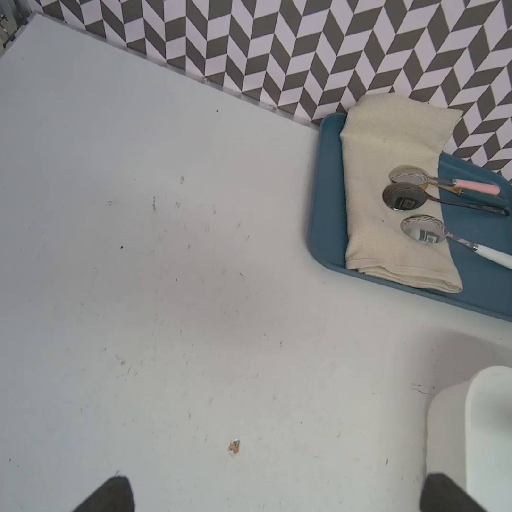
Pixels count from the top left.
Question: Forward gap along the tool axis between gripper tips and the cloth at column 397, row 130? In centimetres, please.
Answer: approx. 39.7 centimetres

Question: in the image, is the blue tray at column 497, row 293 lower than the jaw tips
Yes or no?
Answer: no

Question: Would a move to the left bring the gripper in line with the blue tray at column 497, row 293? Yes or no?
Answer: no

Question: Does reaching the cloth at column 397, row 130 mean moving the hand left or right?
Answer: right

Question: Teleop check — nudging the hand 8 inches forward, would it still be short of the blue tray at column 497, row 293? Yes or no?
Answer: yes

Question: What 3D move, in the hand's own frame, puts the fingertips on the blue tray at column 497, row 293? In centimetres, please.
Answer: right 31.8 centimetres, down 9.6 centimetres and forward 30.0 centimetres

